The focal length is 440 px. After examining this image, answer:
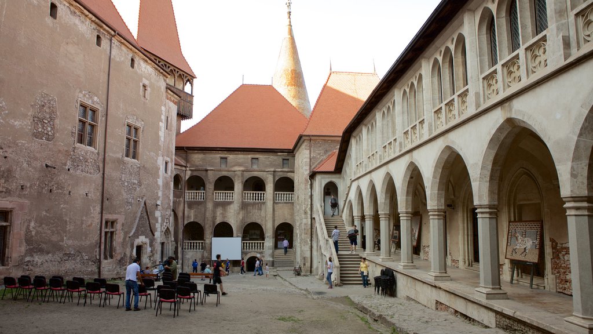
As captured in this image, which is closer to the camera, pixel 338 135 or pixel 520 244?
pixel 520 244

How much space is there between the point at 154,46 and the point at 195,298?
2498cm

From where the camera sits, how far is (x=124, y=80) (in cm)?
2109

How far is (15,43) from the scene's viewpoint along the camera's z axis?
14484 mm

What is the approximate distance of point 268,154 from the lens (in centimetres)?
3903

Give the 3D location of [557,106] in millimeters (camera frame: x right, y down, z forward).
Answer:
(4448, -1030, 7438)

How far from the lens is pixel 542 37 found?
7.96m

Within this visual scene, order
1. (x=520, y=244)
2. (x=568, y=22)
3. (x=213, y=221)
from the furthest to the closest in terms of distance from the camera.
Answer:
(x=213, y=221), (x=520, y=244), (x=568, y=22)

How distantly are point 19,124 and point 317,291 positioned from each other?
1297cm

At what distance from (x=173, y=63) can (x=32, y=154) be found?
22.1m

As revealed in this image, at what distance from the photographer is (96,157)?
745 inches

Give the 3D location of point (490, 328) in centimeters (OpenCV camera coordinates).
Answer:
(406, 337, 913)

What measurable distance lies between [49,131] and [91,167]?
2887 mm

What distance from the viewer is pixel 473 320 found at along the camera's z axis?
10.1m

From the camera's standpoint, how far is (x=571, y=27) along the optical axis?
7.24 metres

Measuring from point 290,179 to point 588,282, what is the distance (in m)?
34.5

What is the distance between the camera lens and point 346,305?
15.6m

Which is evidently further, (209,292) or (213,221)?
(213,221)

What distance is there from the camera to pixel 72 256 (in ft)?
55.9

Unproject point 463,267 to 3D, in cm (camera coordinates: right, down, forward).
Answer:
(624, 373, 1633)

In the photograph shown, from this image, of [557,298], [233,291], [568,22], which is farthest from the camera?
[233,291]

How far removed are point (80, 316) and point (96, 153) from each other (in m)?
9.70
